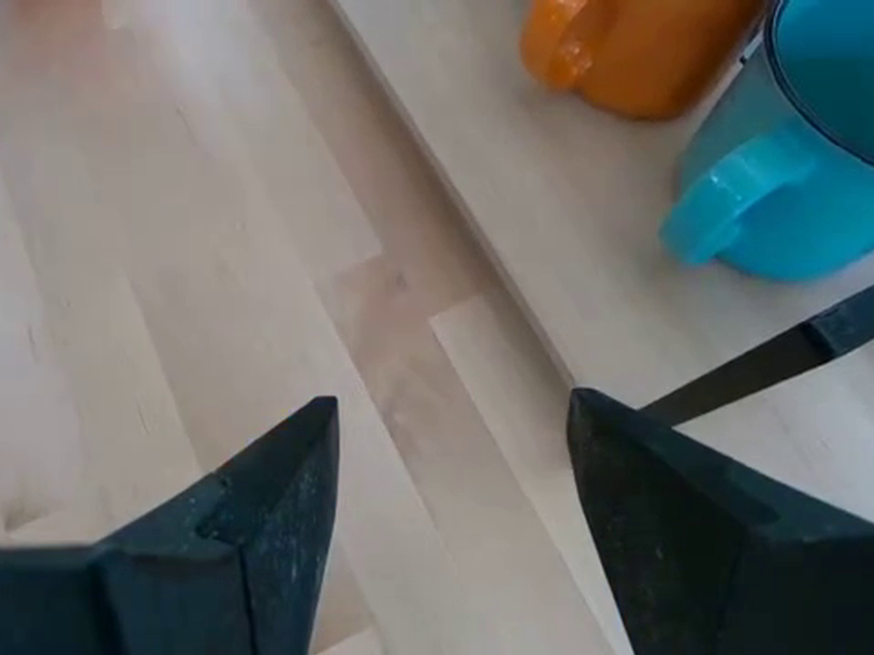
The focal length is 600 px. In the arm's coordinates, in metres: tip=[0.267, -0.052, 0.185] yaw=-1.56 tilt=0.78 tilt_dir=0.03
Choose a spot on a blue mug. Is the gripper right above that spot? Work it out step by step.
Blue mug: at (829, 157)
Spot straight below the gripper: (420, 534)
Offset right in the image ≈ 0.152 m
Offset up in the image ≈ 0.122 m
Image right, in the arm's axes = (cos(yaw), sin(yaw)) = (cos(-1.56), sin(-1.56)) = (0.011, -1.000)
Image up, in the arm's axes = (-sin(yaw), cos(yaw)) = (1.000, 0.011)
Move = offset right × image right + offset up × image up = 0.152 × (0.011, -1.000) + 0.122 × (1.000, 0.011) = (0.124, -0.151) m
New position = tip + move = (0.267, -0.052) + (0.124, -0.151) = (0.391, -0.203) m
Length of the move = √(0.124² + (-0.151)²) = 0.195 m
Lined up (within 0.02 m)? 0.195 ≥ 0.02, so no
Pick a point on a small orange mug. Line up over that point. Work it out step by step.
Small orange mug: at (632, 51)
Spot straight below the gripper: (420, 534)
Offset right in the image ≈ 0.104 m
Offset up in the image ≈ 0.215 m
Image right, in the arm's axes = (cos(yaw), sin(yaw)) = (cos(-1.56), sin(-1.56)) = (0.011, -1.000)
Image up, in the arm's axes = (-sin(yaw), cos(yaw)) = (1.000, 0.011)
Move = offset right × image right + offset up × image up = 0.104 × (0.011, -1.000) + 0.215 × (1.000, 0.011) = (0.216, -0.102) m
New position = tip + move = (0.267, -0.052) + (0.216, -0.102) = (0.483, -0.154) m
Length of the move = √(0.216² + (-0.102)²) = 0.239 m
Already lined up (within 0.02 m)? 0.239 ≥ 0.02, so no
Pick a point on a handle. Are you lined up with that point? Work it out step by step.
Handle: at (769, 165)
Spot straight below the gripper: (420, 534)
Offset right in the image ≈ 0.135 m
Offset up in the image ≈ 0.127 m
Image right, in the arm's axes = (cos(yaw), sin(yaw)) = (cos(-1.56), sin(-1.56)) = (0.011, -1.000)
Image up, in the arm's axes = (-sin(yaw), cos(yaw)) = (1.000, 0.011)
Move = offset right × image right + offset up × image up = 0.135 × (0.011, -1.000) + 0.127 × (1.000, 0.011) = (0.128, -0.134) m
New position = tip + move = (0.267, -0.052) + (0.128, -0.134) = (0.395, -0.186) m
Length of the move = √(0.128² + (-0.134)²) = 0.185 m
Lined up (within 0.02 m)? 0.185 ≥ 0.02, so no
